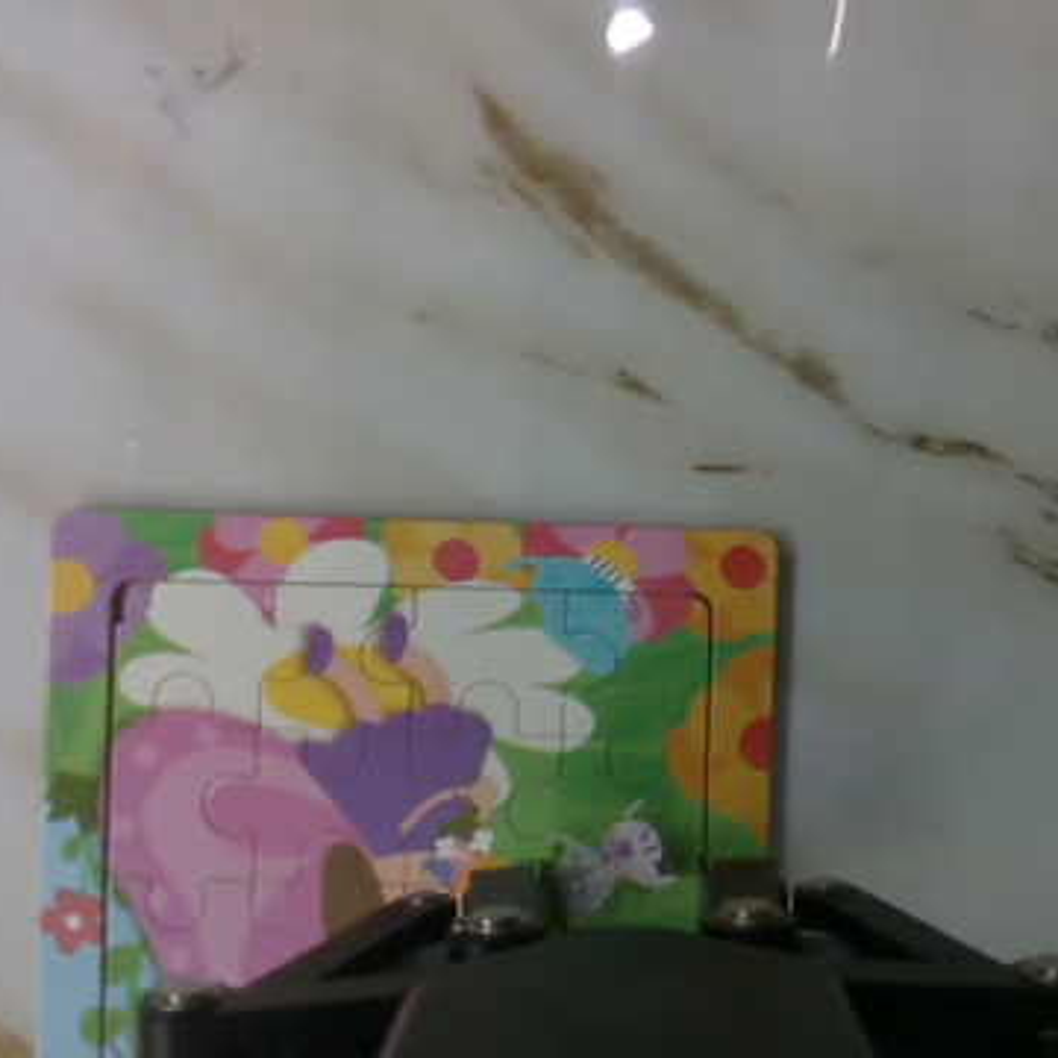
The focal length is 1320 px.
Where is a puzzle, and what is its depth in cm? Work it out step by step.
Location: (380, 706)
Endpoints: (48, 782), (768, 800)
Size in pixels = sqrt((768 - 48)^2 + (800 - 782)^2) = 720 px
Actual size: about 14.7 cm
Depth = focal length * actual size / size in pixels = 1320 * 14.7 / 720 = 26.9 cm
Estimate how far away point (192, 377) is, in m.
0.28
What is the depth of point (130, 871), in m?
0.27
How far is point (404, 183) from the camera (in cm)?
27.4
